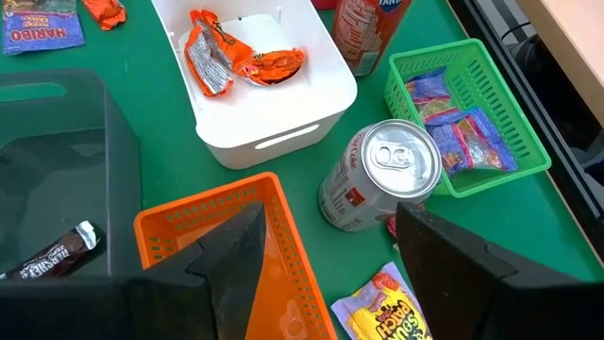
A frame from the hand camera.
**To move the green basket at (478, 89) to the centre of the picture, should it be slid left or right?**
left

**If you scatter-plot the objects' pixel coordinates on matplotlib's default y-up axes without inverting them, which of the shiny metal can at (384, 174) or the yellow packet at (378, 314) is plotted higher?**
the yellow packet

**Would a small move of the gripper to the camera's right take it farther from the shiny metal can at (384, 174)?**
no

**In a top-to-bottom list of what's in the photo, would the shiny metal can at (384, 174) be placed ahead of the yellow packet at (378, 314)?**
yes

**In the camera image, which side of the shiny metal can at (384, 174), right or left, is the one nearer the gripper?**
left

